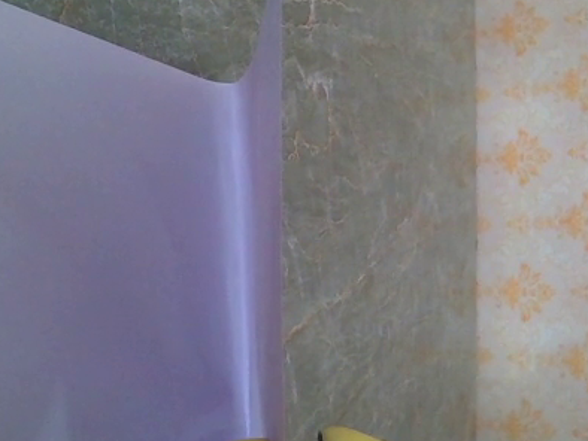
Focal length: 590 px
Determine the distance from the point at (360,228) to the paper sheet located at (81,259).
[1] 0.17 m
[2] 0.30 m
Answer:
1
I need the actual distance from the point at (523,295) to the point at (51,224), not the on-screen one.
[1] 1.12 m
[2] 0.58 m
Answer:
2
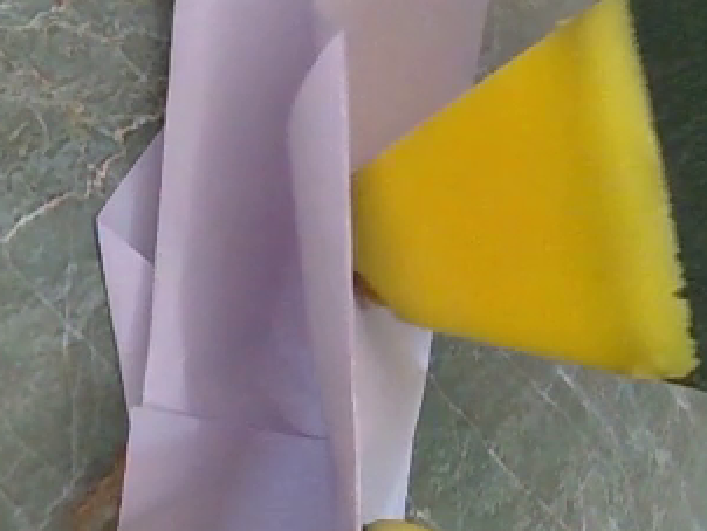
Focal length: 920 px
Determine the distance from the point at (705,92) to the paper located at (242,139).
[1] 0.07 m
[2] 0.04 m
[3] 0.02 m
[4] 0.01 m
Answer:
1
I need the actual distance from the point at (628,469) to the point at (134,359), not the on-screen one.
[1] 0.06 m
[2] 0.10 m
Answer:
2
